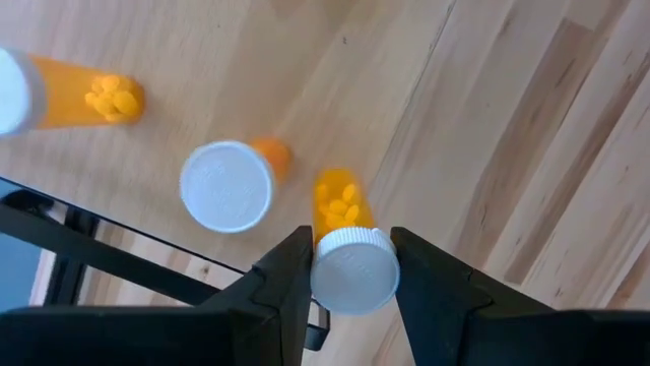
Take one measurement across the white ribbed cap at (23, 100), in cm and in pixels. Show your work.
Physical size ≈ 2.1 cm
Edge pixels: (23, 54), (23, 130)
Apparent size = 130 - 54 = 76 px
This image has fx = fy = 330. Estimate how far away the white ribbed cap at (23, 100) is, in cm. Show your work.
Depth = focal length * physical size / apparent size = 330 * 2.1 / 76 = 9.1 cm
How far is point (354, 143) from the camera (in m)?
0.15
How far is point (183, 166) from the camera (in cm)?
15.5
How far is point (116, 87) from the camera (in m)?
0.14
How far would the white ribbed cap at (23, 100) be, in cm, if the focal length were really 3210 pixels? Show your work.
Depth = focal length * physical size / apparent size = 3210 * 2.1 / 76 = 88.7 cm
